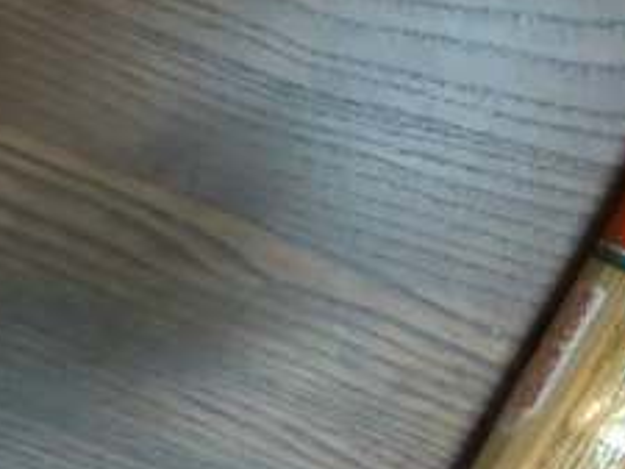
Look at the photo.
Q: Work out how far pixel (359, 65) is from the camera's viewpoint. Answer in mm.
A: 259
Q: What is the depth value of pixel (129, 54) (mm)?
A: 249
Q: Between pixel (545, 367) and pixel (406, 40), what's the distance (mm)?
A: 104
